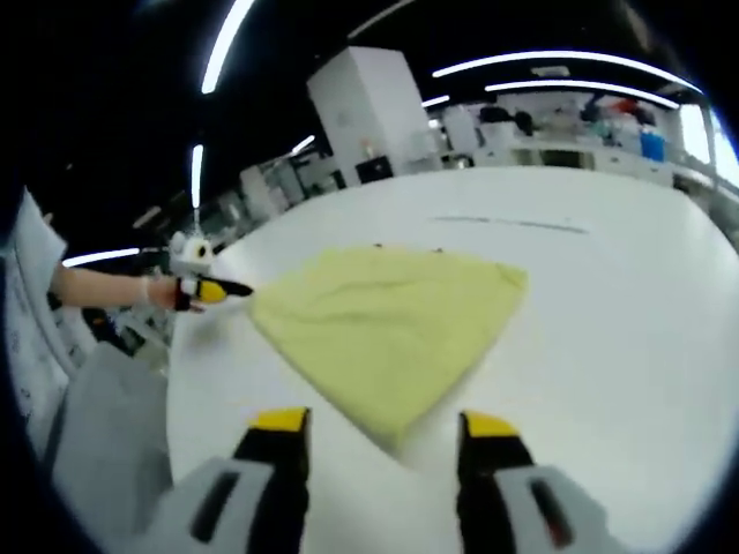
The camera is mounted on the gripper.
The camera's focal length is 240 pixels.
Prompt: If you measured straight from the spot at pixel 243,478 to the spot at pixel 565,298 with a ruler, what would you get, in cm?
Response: Approximately 25.0 cm.

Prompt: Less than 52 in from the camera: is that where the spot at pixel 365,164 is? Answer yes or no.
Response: no

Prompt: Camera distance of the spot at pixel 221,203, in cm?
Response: The spot at pixel 221,203 sits about 436.6 cm away.

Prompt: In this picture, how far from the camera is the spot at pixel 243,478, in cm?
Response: Around 5.0 cm.

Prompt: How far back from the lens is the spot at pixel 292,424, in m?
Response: Estimated at 0.088 m.

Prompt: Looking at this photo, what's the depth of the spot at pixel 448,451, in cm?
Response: Depth: 11.6 cm.

